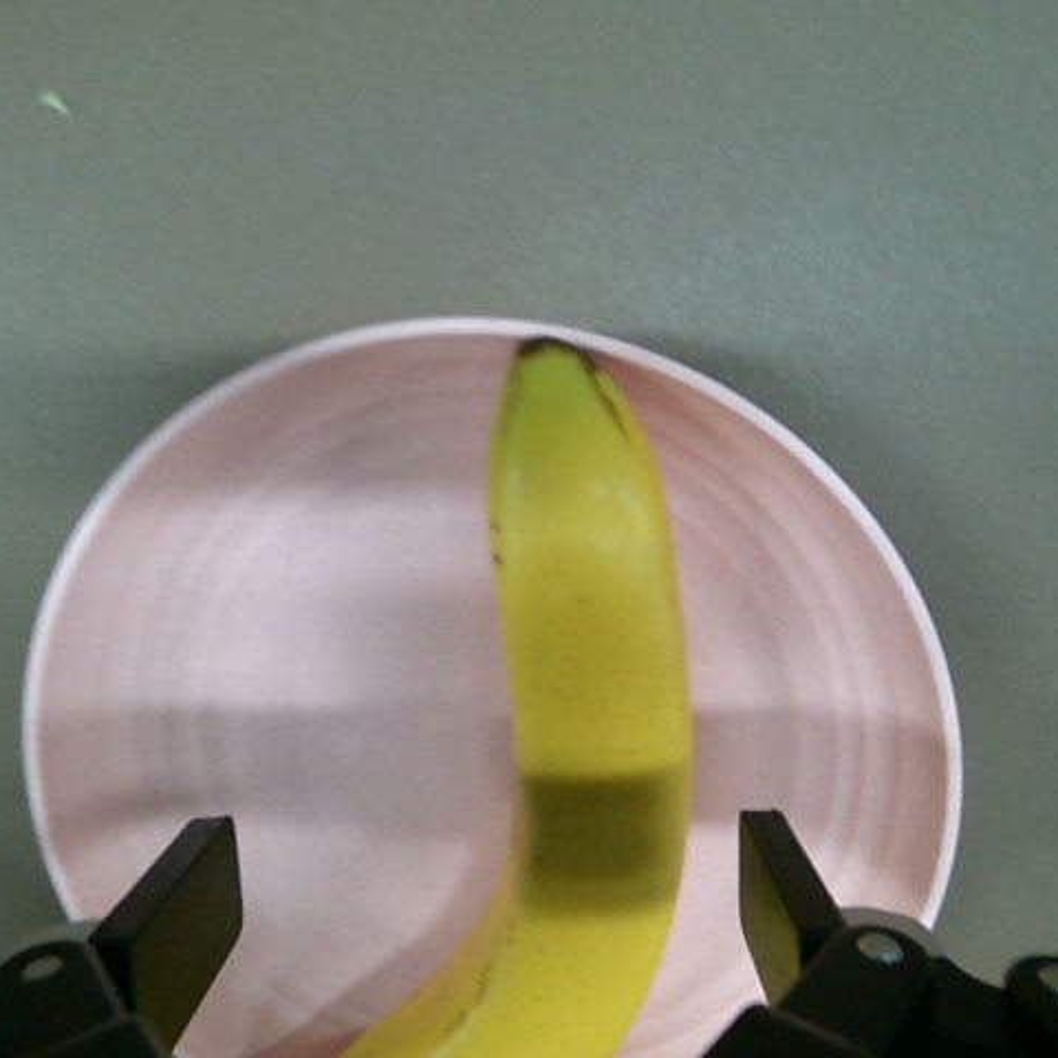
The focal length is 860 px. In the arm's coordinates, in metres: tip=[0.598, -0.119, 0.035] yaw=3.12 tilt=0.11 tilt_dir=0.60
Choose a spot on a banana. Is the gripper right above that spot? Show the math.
Banana: pixel (549, 975)
Where the gripper would land: (513, 760)
Offset right in the image ≈ 0.011 m
Offset up in the image ≈ -0.033 m
Image right, in the arm's axes = (cos(yaw), sin(yaw)) = (cos(3.12), sin(3.12)) = (-1.000, 0.022)
Image up, in the arm's axes = (-sin(yaw), cos(yaw)) = (-0.022, -1.000)
Move = offset right × image right + offset up × image up = 0.011 × (-1.000, 0.022) + (-0.033) × (-0.022, -1.000) = (-0.010, 0.033) m
Target = tip + move = (0.598, -0.119) + (-0.010, 0.033) = (0.588, -0.086) m
Distance to move = √((-0.010)² + 0.033²) = 0.034 m
Lined up (within 0.02 m)? 0.034 ≥ 0.02, so no
